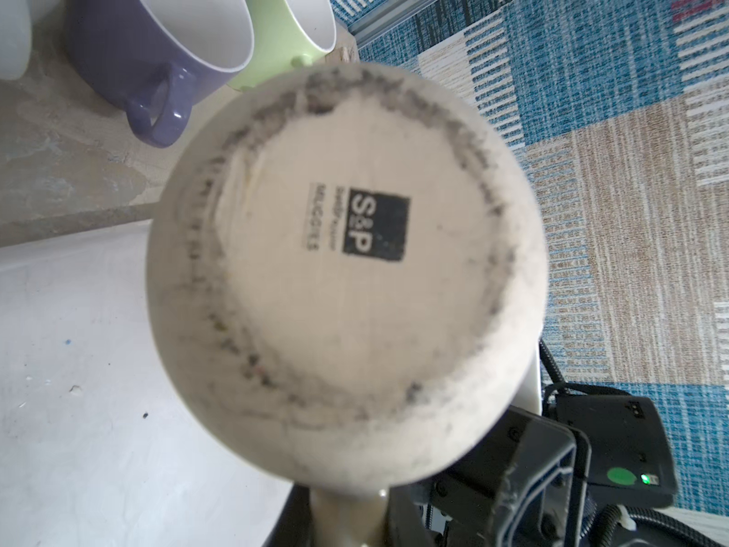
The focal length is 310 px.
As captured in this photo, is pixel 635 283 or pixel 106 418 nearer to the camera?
pixel 106 418

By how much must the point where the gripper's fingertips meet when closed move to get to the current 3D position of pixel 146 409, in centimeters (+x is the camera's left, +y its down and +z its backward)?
(13.7, 3.5, -10.0)

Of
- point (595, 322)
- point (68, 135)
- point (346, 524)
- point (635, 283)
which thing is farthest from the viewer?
point (595, 322)

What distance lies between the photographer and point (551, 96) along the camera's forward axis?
0.50 meters

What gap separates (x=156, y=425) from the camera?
7.84 inches

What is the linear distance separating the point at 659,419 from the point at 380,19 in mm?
674

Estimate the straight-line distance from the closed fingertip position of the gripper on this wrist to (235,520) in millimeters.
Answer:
219

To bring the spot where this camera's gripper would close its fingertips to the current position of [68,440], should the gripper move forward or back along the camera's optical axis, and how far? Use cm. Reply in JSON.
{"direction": "forward", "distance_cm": 6.6}

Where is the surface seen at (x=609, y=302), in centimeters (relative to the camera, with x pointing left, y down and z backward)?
(-40.1, 4.3, -52.5)

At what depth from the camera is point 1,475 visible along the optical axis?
0.14m

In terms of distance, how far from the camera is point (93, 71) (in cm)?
17.9

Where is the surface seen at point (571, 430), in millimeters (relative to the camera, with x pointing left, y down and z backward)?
(-113, 81, -177)

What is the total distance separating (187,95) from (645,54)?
60.0cm

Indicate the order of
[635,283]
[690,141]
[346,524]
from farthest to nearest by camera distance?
[635,283] > [690,141] > [346,524]

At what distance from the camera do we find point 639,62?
1.470ft

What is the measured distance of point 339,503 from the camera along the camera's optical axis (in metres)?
0.07

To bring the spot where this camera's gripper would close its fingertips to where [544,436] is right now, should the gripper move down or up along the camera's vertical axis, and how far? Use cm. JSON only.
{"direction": "down", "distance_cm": 2.6}

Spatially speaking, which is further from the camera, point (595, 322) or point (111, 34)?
point (595, 322)

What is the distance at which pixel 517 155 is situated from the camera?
21.25 inches

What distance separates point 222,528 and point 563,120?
0.65 metres

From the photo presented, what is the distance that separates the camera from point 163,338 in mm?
62

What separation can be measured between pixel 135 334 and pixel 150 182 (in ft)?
0.34

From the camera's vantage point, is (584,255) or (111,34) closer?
(111,34)

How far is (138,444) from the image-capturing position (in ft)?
0.62

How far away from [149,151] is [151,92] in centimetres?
5.5

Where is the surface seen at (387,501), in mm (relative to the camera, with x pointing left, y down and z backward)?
(-5, 48, -72)

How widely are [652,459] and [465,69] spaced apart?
568 millimetres
